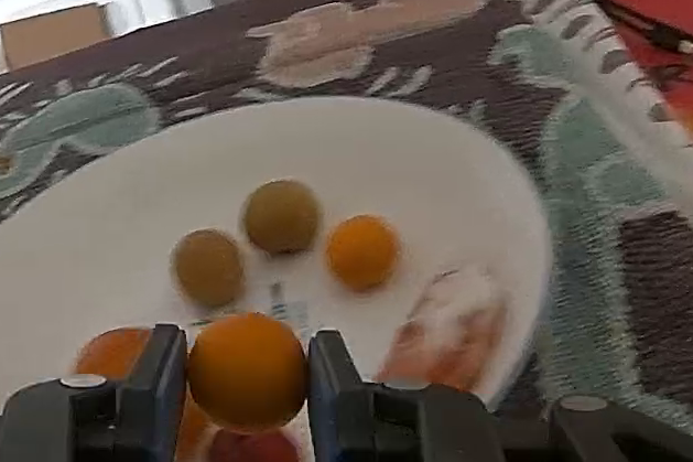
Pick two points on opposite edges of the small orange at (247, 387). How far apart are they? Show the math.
True size ~ 1.9 cm
Endpoints: (242, 313), (251, 432)
Size in pixels = sqrt((251 - 242)**2 + (432 - 313)**2) = 119 px
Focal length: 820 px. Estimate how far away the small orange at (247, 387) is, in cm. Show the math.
Distance = focal length * true size / size in pixels = 820 * 1.9 / 119 = 13.1 cm
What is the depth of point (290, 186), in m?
0.287
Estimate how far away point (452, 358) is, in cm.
19.2
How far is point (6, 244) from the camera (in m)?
0.302
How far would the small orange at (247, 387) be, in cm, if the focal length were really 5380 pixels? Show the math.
Distance = focal length * true size / size in pixels = 5380 * 1.9 / 119 = 85.9 cm
